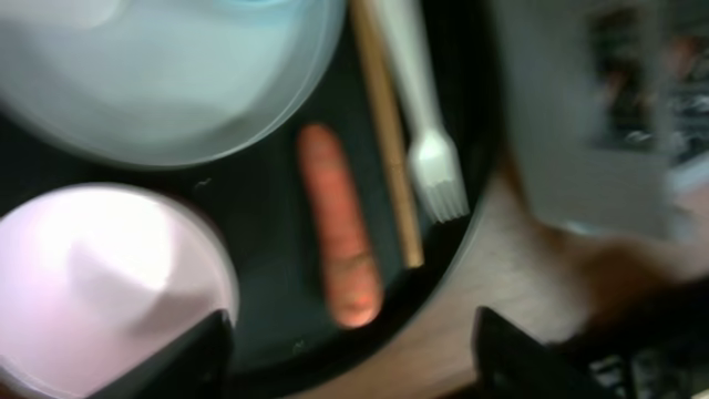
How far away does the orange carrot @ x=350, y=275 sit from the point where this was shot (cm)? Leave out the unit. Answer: 21.2
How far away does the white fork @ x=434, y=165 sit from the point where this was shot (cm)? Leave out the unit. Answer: 23.0
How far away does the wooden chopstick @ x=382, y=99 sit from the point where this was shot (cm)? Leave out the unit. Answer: 21.8
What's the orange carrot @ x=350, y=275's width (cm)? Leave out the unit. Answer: 2.8
